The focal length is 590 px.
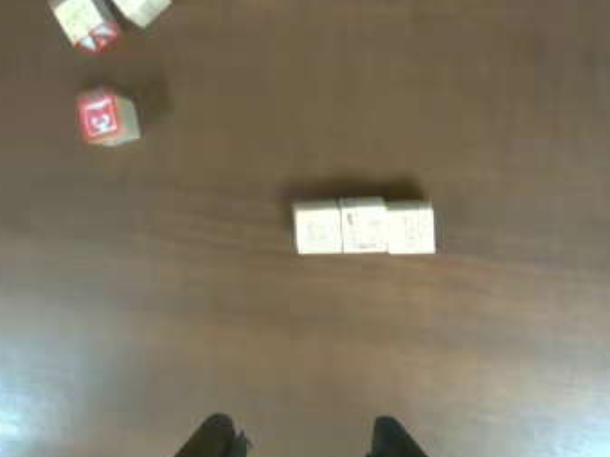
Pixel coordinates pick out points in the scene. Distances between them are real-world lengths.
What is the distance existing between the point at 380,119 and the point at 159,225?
185 millimetres

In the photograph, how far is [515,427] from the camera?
1.342 ft

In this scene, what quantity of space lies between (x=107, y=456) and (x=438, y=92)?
0.380m

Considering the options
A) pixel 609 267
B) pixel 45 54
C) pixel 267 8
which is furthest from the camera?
pixel 45 54

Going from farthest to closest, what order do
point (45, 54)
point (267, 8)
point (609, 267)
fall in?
1. point (45, 54)
2. point (267, 8)
3. point (609, 267)

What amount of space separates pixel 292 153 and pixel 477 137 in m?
0.131

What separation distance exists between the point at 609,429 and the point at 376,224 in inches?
8.38

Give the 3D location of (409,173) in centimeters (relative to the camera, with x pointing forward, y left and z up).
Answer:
(41.5, -7.4, 3.9)

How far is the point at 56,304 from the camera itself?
1.537 feet

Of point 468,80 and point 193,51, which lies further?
point 193,51

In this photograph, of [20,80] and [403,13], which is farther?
[20,80]

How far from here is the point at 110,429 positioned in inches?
18.30

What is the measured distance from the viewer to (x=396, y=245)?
1.275ft

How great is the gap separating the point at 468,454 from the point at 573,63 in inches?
11.03

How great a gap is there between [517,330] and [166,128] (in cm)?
29.6

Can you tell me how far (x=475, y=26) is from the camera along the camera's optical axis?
403 mm

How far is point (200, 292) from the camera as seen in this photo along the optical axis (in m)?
0.446

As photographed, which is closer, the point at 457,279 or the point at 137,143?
the point at 457,279

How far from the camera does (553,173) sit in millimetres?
398

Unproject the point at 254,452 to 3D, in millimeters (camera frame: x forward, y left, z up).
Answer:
(444, 38, -171)

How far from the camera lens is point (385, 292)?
0.421 meters

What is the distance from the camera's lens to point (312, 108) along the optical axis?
0.425 meters

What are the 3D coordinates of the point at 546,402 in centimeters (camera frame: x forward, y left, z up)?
(40.5, -16.7, -12.1)
